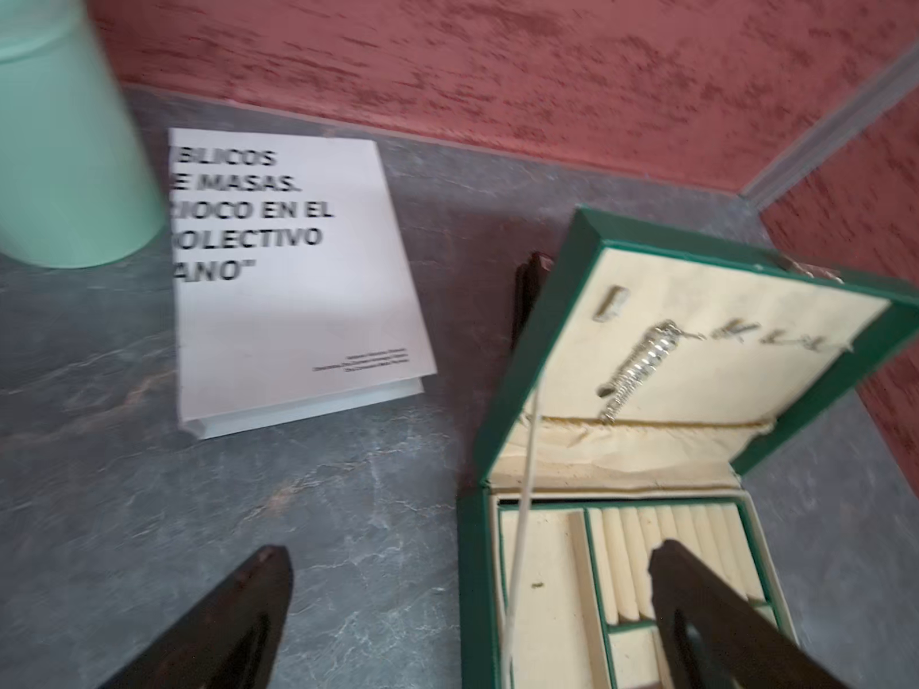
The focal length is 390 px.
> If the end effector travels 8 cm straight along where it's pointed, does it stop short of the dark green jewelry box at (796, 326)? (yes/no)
yes
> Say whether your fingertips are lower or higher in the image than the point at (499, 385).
The fingertips are lower in the image.
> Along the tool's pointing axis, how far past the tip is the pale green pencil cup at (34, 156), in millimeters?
164 mm.
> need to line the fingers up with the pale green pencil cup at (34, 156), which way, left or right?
That's left.
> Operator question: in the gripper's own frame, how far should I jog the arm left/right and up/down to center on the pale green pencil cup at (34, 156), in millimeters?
To line the gripper up with the pale green pencil cup at (34, 156) in its own frame, it should move 232 mm to the left and 78 mm up.
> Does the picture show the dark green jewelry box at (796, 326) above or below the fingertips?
The dark green jewelry box at (796, 326) appears above the fingertips in the picture.
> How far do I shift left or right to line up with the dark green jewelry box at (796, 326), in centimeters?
19.0 cm to the right to line up with the dark green jewelry box at (796, 326).
